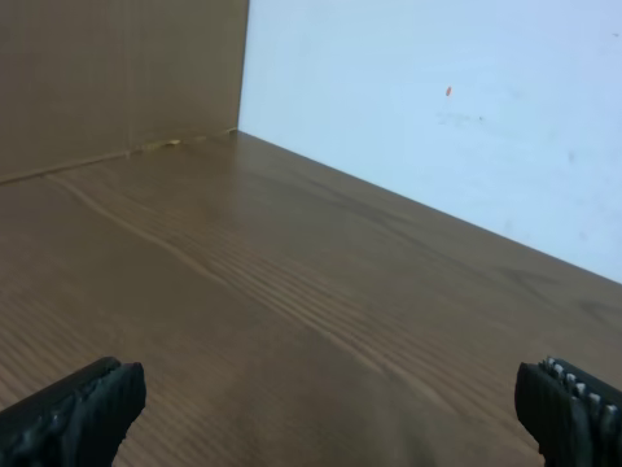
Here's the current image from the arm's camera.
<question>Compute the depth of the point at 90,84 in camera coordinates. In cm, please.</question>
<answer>52.6 centimeters.</answer>
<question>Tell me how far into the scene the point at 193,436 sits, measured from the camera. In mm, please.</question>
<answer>267 millimeters.</answer>
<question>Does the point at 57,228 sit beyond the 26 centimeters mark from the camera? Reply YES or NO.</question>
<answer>YES.</answer>
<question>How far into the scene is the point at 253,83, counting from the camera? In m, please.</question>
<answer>0.734 meters.</answer>
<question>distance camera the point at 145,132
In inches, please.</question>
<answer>24.5 inches.</answer>
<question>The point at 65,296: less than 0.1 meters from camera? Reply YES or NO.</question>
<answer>NO.</answer>
